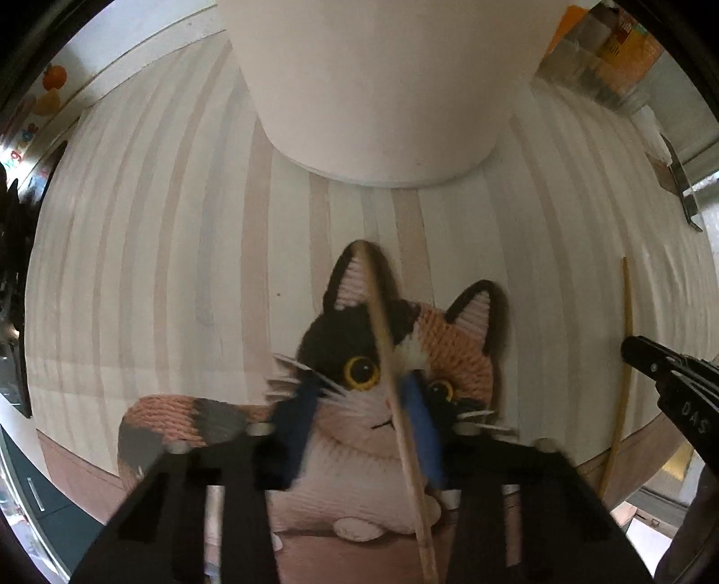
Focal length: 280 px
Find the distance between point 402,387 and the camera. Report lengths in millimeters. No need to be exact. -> Around 120 millimeters
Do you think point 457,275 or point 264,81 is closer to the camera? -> Point 264,81
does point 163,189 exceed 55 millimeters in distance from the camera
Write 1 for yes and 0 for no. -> 1
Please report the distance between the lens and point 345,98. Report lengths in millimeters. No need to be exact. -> Around 74 millimeters
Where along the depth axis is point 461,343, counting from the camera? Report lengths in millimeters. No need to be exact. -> Around 124 millimeters
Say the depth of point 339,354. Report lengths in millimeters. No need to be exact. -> Around 124 millimeters
